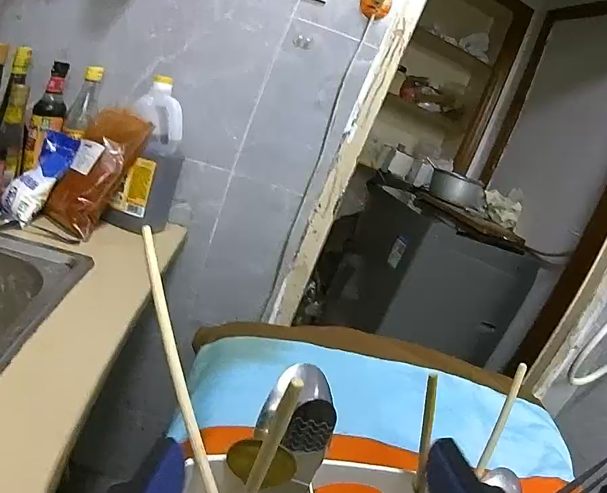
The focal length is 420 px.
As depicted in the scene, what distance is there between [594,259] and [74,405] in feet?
3.655

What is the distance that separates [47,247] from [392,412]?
478 mm

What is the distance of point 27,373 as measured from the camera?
28.7 cm

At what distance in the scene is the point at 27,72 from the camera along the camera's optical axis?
0.609 metres

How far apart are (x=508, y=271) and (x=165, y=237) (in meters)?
1.073

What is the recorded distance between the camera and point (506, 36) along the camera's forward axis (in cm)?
176.0

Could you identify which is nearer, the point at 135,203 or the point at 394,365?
the point at 394,365

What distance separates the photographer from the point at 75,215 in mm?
551

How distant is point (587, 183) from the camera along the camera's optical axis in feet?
3.863

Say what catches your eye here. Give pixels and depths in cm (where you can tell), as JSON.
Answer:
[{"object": "long chopstick", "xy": [177, 372]}, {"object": "spoon", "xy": [306, 413], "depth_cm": 15.6}, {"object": "fork", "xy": [577, 491]}]

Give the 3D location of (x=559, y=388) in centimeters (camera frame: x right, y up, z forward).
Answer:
(69.7, -34.9, 92.6)

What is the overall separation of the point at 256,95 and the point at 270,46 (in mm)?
91

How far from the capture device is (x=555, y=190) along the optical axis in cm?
134.5

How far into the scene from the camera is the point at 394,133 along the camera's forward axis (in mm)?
2058

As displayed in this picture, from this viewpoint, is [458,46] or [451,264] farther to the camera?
[458,46]

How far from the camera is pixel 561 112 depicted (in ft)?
4.650

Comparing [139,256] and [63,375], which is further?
[139,256]

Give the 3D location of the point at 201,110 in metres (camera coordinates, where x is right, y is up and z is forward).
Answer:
(-0.172, 0.238, 0.678)
